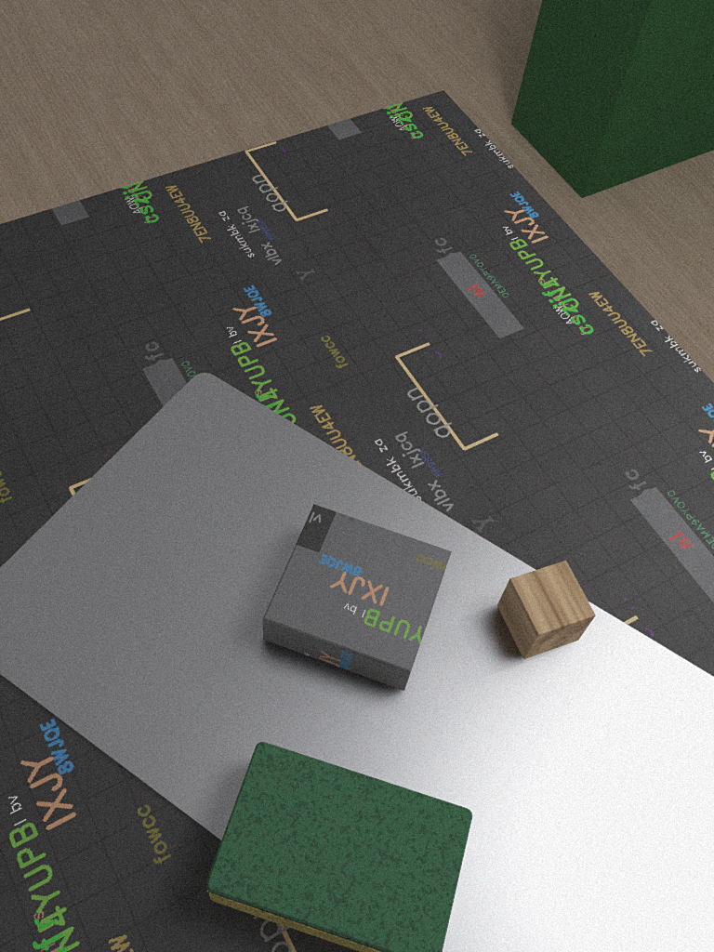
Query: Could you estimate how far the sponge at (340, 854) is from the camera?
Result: 43 centimeters
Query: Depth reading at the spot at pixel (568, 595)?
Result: 50 centimeters
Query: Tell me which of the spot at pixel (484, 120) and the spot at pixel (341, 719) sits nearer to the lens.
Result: The spot at pixel (341, 719)
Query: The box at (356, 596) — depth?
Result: 50 centimeters
